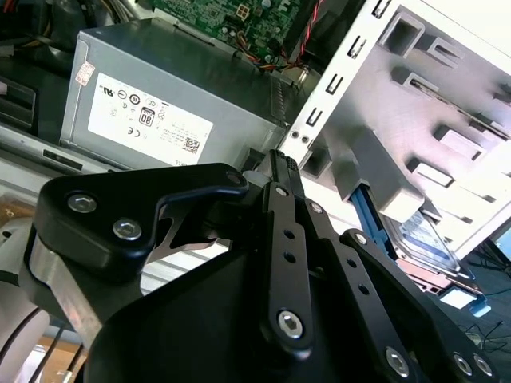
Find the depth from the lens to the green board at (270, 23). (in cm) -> 30 cm
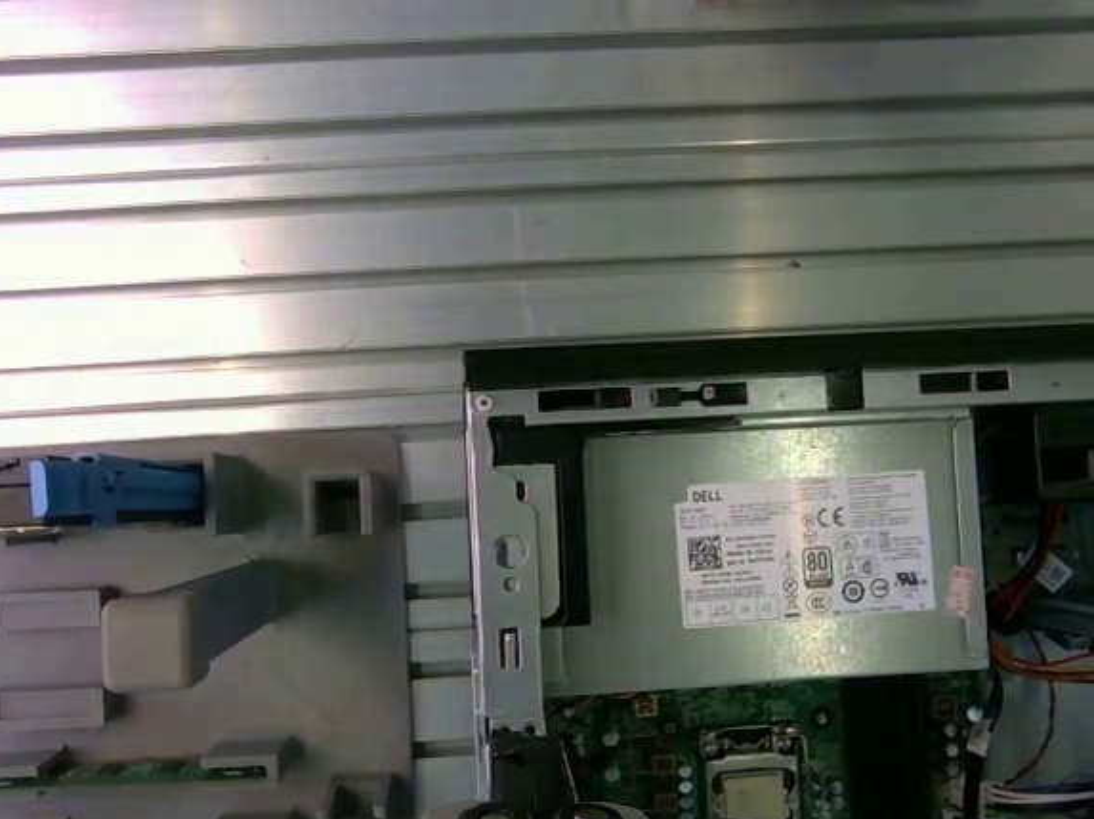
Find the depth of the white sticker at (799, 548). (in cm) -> 22 cm
